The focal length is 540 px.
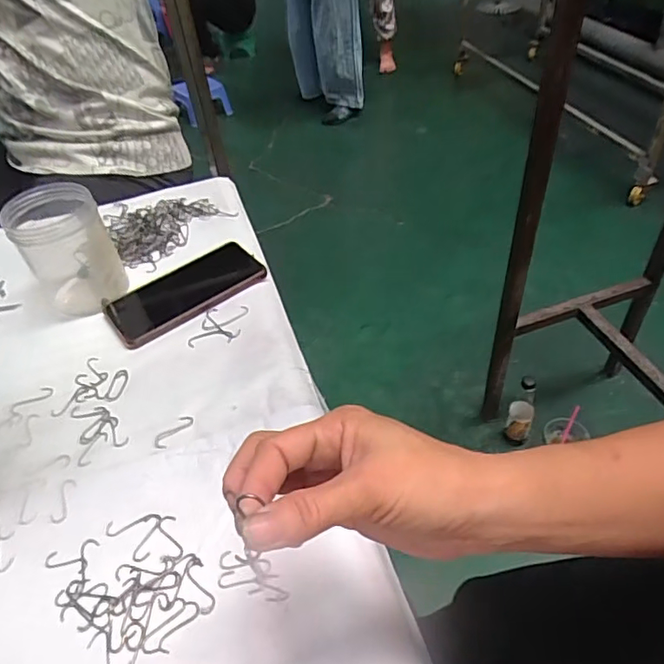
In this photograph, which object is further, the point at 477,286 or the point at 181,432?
the point at 477,286

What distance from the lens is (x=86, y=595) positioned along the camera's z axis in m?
0.383

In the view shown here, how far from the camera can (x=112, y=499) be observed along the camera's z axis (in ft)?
1.419

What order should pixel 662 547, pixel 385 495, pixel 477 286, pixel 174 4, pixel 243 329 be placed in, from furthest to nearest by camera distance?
pixel 477 286 → pixel 174 4 → pixel 243 329 → pixel 662 547 → pixel 385 495

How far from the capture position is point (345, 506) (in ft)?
0.731

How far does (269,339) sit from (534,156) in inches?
22.39

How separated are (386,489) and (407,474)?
0.038ft

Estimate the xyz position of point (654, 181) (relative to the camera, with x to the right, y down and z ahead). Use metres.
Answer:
(1.161, -0.540, 1.905)

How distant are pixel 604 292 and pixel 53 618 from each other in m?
1.173

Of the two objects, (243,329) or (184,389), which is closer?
(184,389)

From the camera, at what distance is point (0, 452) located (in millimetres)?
481

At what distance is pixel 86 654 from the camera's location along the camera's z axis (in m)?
0.356

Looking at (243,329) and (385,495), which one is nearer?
(385,495)

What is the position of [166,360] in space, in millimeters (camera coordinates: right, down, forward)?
(-165, 29, 542)

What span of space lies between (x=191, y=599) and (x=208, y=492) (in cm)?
7.9

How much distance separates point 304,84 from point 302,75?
0.297ft

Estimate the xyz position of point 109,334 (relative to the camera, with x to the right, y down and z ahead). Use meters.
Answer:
(-0.233, 0.003, 0.571)

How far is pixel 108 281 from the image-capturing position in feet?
2.001

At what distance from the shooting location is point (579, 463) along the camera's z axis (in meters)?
0.258

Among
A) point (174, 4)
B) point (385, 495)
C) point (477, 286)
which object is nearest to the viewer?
point (385, 495)

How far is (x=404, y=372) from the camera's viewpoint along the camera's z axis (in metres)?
1.549

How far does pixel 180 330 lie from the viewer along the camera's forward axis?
22.33 inches

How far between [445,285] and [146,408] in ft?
5.128
